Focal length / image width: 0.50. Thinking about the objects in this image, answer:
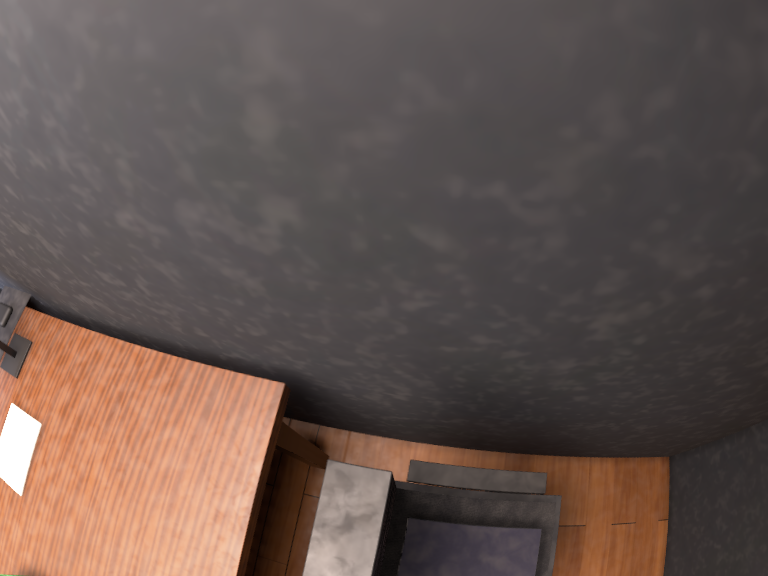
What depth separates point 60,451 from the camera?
70.0cm

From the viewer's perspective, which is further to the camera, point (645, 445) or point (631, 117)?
point (645, 445)

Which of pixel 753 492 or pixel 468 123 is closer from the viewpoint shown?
pixel 468 123

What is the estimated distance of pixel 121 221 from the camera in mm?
469

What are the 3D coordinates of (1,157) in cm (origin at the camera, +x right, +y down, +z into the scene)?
(-62.2, -21.2, 36.6)

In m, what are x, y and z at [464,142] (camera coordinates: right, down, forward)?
(0.064, -0.116, 0.285)

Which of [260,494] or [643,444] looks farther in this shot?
[643,444]

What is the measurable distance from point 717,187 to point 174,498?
1039 mm

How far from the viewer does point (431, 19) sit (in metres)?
0.203

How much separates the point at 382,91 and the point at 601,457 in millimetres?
1684

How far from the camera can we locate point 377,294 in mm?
510

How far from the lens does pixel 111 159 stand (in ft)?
1.174

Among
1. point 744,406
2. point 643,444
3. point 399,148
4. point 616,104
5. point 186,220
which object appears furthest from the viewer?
point 643,444

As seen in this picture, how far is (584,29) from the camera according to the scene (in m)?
0.182

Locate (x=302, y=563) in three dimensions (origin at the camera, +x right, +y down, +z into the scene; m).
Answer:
(-0.318, 1.075, 1.191)

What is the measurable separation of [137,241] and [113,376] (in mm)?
557

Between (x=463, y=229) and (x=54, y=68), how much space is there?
1.561 feet

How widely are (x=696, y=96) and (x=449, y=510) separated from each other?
3.078ft

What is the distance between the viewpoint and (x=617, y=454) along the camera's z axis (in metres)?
1.270

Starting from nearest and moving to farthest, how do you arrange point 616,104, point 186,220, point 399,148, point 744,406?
1. point 616,104
2. point 399,148
3. point 186,220
4. point 744,406

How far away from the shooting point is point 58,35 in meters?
0.211

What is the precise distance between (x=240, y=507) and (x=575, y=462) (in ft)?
4.373

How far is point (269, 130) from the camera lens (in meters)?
0.305
